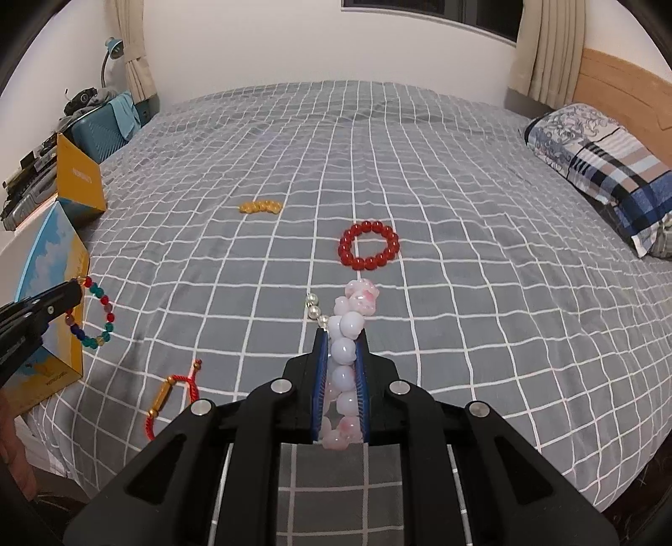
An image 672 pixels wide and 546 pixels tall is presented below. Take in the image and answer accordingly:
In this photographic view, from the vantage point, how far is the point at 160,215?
1.115ft

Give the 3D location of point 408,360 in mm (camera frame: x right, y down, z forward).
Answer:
(55, 73, 205)

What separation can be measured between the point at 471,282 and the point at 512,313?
6.0 cm

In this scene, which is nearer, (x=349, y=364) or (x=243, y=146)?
(x=349, y=364)

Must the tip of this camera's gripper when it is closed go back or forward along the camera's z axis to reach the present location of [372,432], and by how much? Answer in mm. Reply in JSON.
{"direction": "back", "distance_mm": 69}

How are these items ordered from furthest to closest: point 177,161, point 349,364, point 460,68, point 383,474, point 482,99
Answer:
point 482,99
point 460,68
point 177,161
point 383,474
point 349,364

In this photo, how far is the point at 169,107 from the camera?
2.864 ft

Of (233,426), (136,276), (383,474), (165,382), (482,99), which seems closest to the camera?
(233,426)

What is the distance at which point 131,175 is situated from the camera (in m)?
0.500

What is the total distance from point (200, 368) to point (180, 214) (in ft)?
0.869

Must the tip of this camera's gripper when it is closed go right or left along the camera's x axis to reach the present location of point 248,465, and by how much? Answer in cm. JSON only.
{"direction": "left", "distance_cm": 2.2}

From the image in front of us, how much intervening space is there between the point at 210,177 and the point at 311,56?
2.709ft

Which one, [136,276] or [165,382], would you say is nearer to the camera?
[165,382]

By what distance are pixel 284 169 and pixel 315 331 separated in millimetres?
338

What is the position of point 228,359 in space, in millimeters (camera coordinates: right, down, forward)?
(-99, 74, 198)

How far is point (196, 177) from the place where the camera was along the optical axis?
437mm

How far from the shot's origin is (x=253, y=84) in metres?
0.884

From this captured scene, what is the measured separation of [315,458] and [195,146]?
782 mm

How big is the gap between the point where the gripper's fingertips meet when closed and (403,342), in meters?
0.103

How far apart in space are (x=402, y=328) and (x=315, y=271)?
4.15 inches

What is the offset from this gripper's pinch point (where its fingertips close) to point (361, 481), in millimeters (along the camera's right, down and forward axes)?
(11, 106, 5)

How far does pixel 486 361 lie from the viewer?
201 millimetres

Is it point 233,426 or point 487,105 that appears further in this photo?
point 487,105

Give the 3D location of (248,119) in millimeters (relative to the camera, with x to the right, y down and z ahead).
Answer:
(-324, -524, 722)

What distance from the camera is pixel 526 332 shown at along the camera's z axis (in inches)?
8.50

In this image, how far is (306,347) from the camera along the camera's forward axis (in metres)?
0.209

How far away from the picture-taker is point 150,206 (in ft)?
1.179
